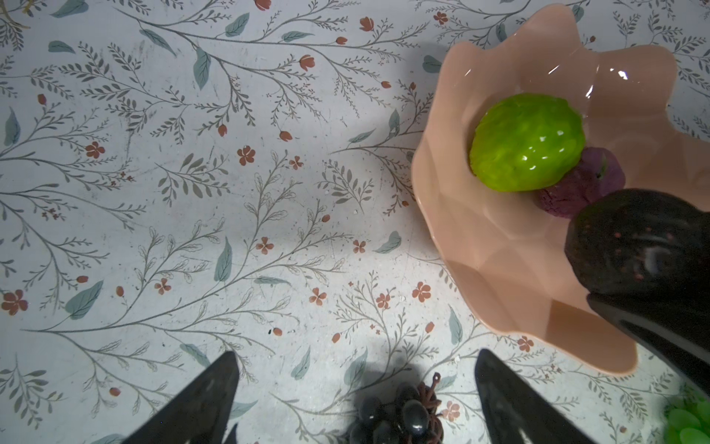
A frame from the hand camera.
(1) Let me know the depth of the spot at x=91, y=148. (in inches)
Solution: Depth: 8.5 inches.
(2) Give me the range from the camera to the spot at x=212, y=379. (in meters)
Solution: It's about 0.078 meters away.
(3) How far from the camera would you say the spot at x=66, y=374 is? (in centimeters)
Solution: Its depth is about 19.3 centimeters.
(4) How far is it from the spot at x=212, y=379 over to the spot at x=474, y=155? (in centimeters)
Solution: About 22.1 centimeters, straight-line.
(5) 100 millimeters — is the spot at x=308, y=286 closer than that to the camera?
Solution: nope
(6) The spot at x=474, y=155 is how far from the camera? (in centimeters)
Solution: The camera is 21.2 centimeters from the spot at x=474, y=155.
